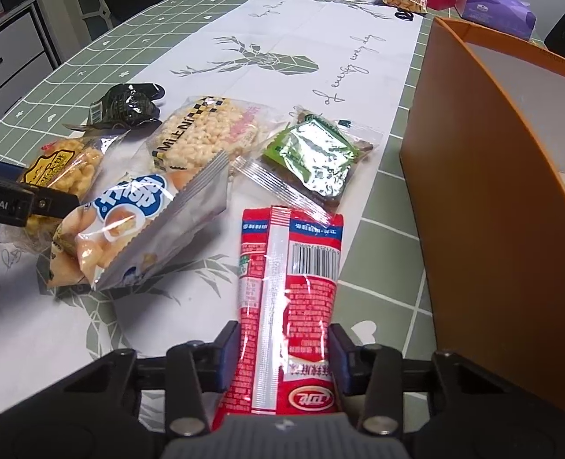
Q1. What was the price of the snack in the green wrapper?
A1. The photo does not show what it cost.

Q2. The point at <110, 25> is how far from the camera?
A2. Somewhere near 131.4 cm.

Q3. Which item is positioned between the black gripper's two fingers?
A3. The red packet with a barcode.

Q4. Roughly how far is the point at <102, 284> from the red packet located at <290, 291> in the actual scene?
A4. ~8.4 cm

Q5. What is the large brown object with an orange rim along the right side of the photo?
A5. A box or bin.

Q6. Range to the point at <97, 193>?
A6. About 23.4 cm from the camera.

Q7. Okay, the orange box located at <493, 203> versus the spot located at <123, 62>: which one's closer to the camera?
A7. The orange box sits closer.

